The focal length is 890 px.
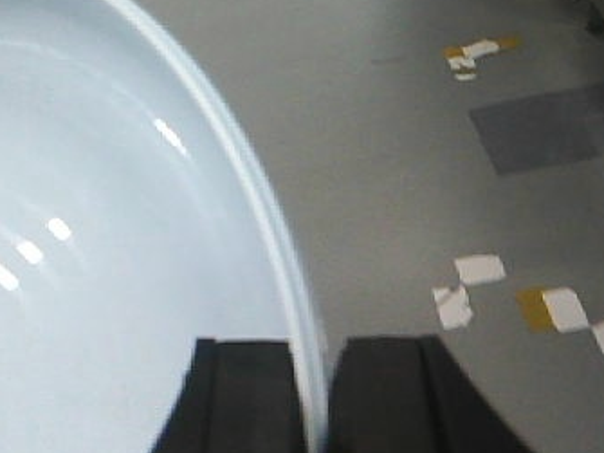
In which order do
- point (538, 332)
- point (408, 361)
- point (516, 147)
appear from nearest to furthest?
point (408, 361)
point (538, 332)
point (516, 147)

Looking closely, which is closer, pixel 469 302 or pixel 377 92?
pixel 469 302

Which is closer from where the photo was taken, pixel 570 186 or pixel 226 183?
pixel 226 183

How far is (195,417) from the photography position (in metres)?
0.10

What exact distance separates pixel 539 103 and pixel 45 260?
1.59 m

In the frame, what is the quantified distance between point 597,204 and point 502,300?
243 mm

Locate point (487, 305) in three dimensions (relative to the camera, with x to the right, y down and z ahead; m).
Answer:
(0.276, 0.118, 1.349)

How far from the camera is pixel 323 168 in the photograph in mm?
1679

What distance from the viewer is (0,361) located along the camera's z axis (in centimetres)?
18.2

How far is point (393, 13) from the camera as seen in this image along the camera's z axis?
2.00 metres

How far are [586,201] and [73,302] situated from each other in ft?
4.49

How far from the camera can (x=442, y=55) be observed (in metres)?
1.86

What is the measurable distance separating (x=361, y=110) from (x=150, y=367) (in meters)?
1.62

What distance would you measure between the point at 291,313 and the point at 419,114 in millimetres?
1625

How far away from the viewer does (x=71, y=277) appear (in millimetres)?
178

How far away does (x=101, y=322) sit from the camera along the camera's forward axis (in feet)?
0.57

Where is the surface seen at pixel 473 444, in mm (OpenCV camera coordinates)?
(17, 22, 93)

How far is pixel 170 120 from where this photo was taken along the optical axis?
16.2 cm

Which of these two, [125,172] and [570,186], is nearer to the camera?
[125,172]

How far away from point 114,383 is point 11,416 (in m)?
0.02

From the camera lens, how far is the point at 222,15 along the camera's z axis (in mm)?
2147

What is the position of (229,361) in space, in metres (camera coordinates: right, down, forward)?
(-0.009, 0.016, 0.110)

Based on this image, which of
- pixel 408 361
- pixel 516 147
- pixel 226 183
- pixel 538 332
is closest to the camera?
pixel 408 361
